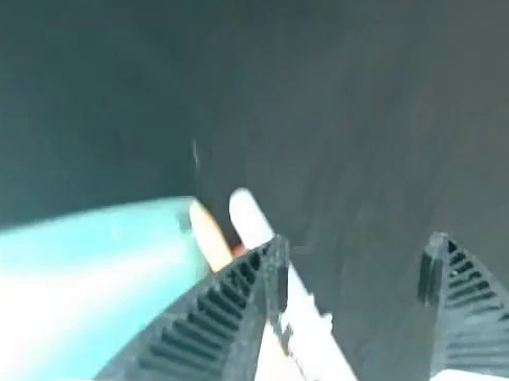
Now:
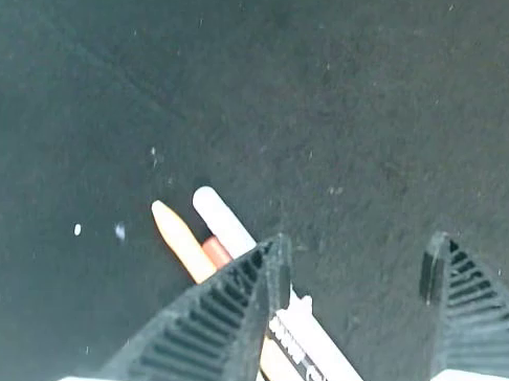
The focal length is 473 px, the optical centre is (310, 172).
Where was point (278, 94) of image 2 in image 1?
[311, 106]
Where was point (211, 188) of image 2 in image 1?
[243, 190]
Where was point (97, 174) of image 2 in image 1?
[137, 169]
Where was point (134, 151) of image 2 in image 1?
[173, 149]
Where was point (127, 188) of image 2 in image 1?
[164, 185]
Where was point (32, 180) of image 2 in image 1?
[75, 171]
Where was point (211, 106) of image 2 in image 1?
[248, 112]
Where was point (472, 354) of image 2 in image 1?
on the gripper
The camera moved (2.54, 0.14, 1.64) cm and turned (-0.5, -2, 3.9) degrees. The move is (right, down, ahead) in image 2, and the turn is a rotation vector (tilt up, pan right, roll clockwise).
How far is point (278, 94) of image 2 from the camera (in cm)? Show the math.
Same point in image 1: (311, 106)
Lens distortion: small
With the camera's turn undone = (311, 106) rotated by (0.5, 2, -3.9) degrees = (323, 101)
Shift in x = 323 − 278 = 45 px
Pixels from centre = 323 − 310 = 13 px
Depth = (focal length × move right − pixels from centre × move ahead) ÷ shift = (473 × 2.54 − 13 × 1.64) ÷ 45 = (1201.42 − 21.32) ÷ 45 = 1180.1 ÷ 45 = 26.2 cm
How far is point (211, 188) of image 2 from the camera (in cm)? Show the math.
Same point in image 1: (243, 190)
Lens distortion: small
With the camera's turn undone = (243, 190) rotated by (0.5, 2, -3.9) degrees = (261, 190)
Shift in x = 261 − 211 = 50 px
Pixels from centre = 261 − 310 = -49 px
Depth = (focal length × move right − pixels from centre × move ahead) ÷ shift = (473 × 2.54 − (-49) × 1.64) ÷ 50 = (1201.42 − (-80.36)) ÷ 50 = 1281.78 ÷ 50 = 25.6 cm
